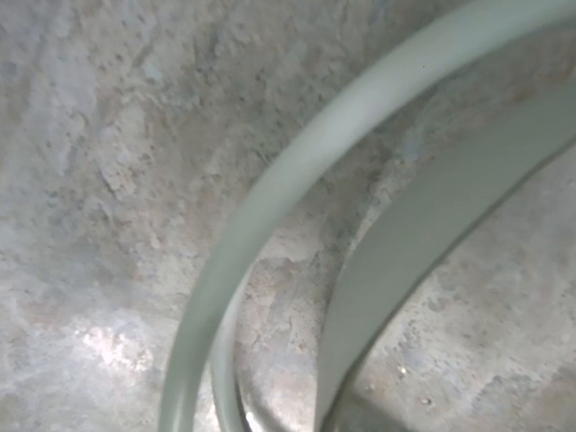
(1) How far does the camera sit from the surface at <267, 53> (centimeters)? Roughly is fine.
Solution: 9 centimeters.
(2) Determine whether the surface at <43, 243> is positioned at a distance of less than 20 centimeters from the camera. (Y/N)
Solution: Y.
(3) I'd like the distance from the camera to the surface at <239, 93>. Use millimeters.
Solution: 93 millimeters.
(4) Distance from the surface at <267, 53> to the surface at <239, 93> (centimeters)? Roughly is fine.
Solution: 1 centimeter.
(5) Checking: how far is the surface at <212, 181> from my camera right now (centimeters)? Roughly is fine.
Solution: 10 centimeters.
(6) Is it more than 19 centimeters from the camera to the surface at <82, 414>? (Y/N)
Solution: N.
